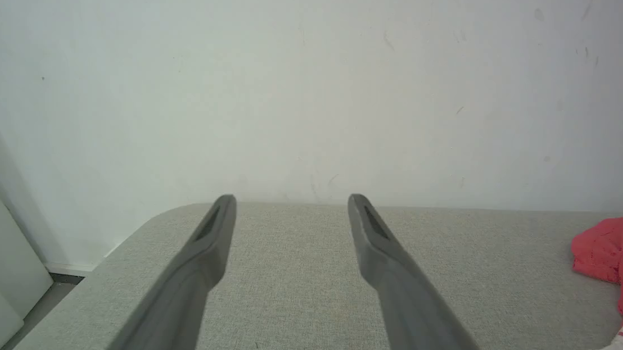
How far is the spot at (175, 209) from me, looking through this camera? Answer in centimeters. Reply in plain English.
The spot at (175, 209) is at a depth of 47.9 cm.
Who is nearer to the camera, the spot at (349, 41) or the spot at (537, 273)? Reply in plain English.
Measured from the camera, the closer of the spot at (349, 41) and the spot at (537, 273) is the spot at (537, 273).
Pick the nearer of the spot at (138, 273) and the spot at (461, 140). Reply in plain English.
Between the spot at (138, 273) and the spot at (461, 140), the one more in the foreground is the spot at (138, 273).
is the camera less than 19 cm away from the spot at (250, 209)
no
